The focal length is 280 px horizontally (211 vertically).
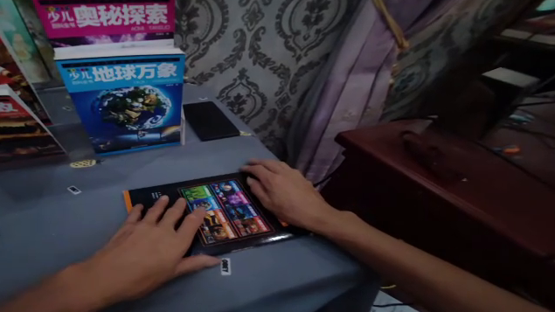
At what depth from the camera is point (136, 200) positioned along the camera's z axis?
0.325 m

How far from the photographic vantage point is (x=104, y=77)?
0.295 m

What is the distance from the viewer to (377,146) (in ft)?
1.771

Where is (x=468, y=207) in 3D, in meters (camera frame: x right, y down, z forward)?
(0.235, 0.093, 0.459)

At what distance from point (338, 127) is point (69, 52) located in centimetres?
88.0

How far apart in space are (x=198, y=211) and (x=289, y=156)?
36.53 inches

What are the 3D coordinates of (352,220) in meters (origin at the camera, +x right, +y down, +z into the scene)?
(0.077, 0.097, 0.344)

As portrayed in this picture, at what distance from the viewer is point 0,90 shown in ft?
0.675

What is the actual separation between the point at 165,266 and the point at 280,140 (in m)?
0.960

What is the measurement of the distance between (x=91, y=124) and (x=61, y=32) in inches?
5.73

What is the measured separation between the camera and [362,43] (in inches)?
34.50

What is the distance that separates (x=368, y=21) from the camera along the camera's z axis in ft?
2.795

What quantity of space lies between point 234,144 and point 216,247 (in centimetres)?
24.0

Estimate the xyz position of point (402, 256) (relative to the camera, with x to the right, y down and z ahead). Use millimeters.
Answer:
(113, 130, 313)

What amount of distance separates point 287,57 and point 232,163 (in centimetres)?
58.1

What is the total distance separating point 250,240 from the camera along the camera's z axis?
0.321m

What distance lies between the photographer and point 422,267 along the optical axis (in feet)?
1.005

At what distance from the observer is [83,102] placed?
12.05 inches
